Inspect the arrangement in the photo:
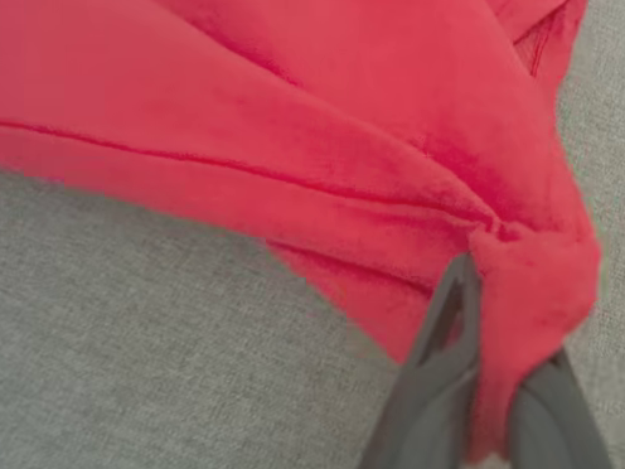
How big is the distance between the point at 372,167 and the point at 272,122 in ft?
0.096

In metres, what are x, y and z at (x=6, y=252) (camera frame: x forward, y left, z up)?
(0.187, 0.075, -0.005)

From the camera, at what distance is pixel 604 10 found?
247mm

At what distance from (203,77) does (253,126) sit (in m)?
0.020

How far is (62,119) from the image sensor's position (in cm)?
18.1

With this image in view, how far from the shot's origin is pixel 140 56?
0.604 feet

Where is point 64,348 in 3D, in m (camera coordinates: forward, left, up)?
(0.174, 0.058, -0.028)

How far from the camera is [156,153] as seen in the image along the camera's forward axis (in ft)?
0.569

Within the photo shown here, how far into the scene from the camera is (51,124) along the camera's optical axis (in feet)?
0.595

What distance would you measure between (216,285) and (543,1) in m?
0.165

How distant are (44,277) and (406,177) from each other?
98mm

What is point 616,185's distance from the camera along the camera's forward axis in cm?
19.5

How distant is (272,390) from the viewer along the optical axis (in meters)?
0.166

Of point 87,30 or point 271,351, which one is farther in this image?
point 87,30

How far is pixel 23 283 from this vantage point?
183 mm

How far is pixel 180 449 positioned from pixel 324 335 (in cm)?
4.3

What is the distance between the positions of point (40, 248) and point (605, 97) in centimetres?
18.8

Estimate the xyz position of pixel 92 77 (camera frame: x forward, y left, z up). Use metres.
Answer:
(0.184, 0.054, 0.041)

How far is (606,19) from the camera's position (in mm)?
244
